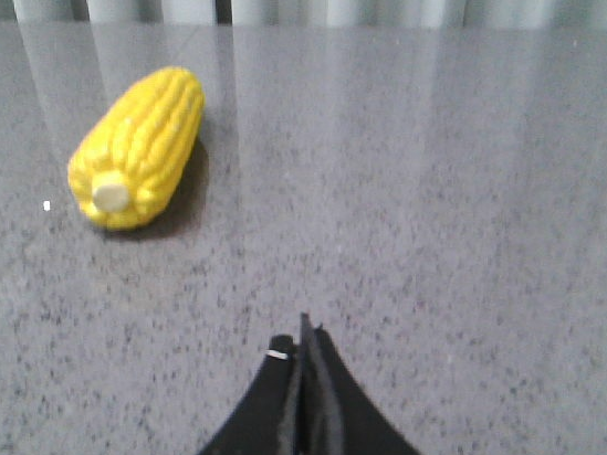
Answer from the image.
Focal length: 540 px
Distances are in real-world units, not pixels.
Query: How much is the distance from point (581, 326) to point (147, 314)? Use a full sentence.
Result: Taking depth into account, point (581, 326) and point (147, 314) are 17.1 cm apart.
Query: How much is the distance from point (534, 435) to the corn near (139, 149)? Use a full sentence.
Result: Taking depth into account, point (534, 435) and the corn near (139, 149) are 19.3 cm apart.
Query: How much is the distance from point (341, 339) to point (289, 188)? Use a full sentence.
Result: Taking depth into account, point (341, 339) and point (289, 188) are 12.3 cm apart.
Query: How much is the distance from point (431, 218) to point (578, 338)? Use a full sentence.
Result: Taking depth into account, point (431, 218) and point (578, 338) are 9.5 cm apart.
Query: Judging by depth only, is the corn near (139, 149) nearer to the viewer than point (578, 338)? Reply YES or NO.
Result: NO
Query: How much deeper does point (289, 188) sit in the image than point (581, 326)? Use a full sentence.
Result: Point (289, 188) is more remote from the camera than point (581, 326) by 9.2 cm.
